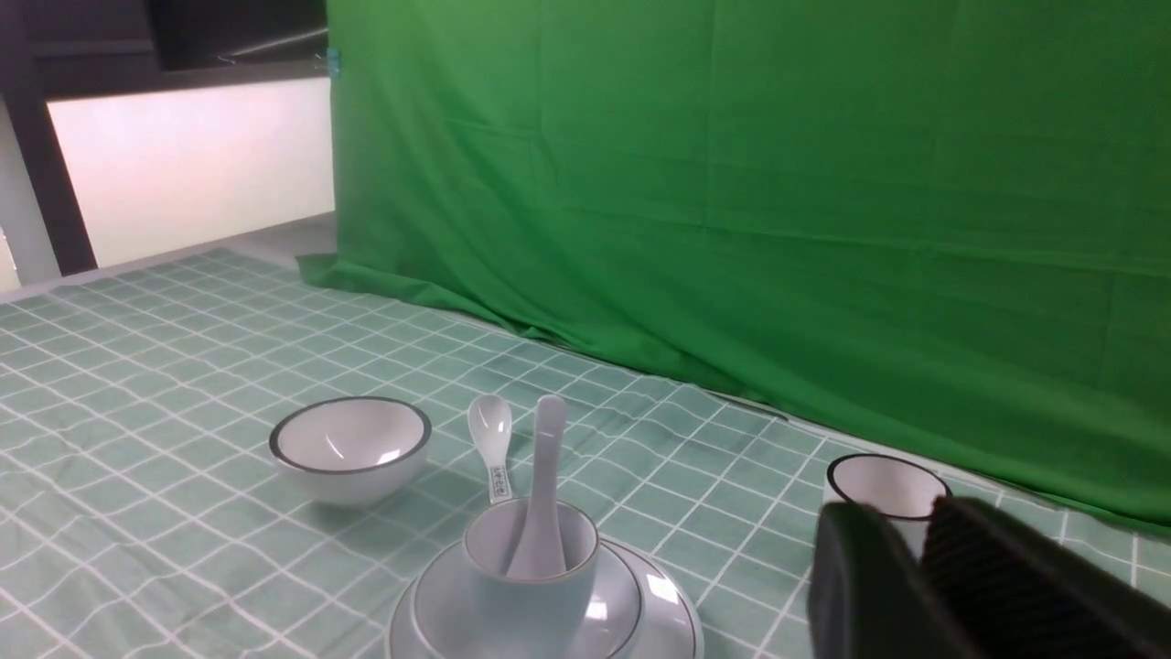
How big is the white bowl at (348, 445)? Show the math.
Real size ≈ 10.7 cm
Edge pixels: (271, 451), (426, 451)
Size in the image = 426 - 271 = 155 px
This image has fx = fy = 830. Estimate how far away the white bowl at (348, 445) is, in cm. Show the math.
Depth = focal length · real size / size in the image = 830 · 10.7 / 155 = 57.3 cm
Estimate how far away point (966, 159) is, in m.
0.65
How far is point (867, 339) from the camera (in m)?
0.73
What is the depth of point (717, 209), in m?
0.77
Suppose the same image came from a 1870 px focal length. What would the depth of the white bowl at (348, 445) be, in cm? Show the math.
Depth = focal length · real size / size in the image = 1870 · 10.7 / 155 = 129.1 cm
